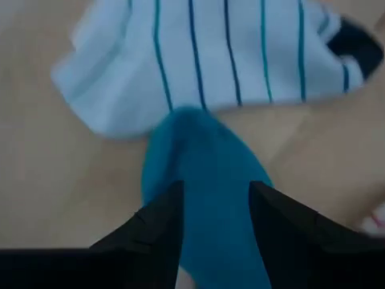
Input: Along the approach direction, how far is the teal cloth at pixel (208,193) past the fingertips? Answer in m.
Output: 0.033m
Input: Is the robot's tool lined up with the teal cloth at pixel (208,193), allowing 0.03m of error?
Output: yes
